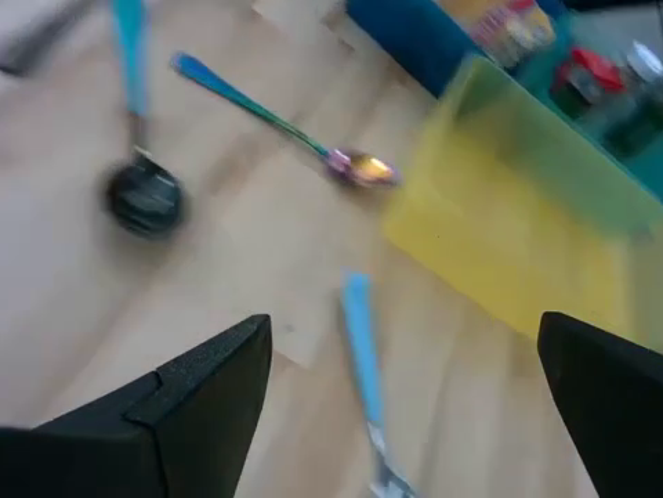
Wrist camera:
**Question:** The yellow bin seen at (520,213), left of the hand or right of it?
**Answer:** right

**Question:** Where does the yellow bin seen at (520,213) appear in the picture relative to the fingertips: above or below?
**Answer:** above

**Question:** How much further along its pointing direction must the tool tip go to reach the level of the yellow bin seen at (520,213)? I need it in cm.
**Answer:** about 31.5 cm

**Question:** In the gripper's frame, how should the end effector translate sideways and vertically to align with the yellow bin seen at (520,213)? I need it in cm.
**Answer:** 13.5 cm right, then 5.4 cm down

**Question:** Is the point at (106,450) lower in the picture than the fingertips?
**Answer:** yes

